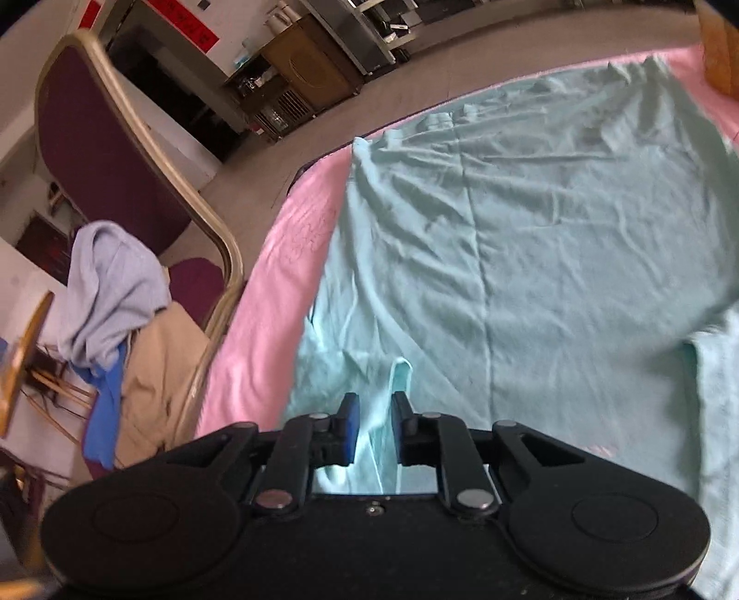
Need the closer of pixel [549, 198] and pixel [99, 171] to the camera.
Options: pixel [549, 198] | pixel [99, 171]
pixel [549, 198]

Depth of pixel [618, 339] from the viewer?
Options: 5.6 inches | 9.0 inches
5.6 inches

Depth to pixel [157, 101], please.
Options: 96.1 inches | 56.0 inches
96.1 inches

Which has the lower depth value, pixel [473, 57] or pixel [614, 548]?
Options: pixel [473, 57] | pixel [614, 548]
pixel [614, 548]

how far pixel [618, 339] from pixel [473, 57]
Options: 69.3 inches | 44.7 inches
69.3 inches

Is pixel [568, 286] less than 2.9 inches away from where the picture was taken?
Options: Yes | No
No

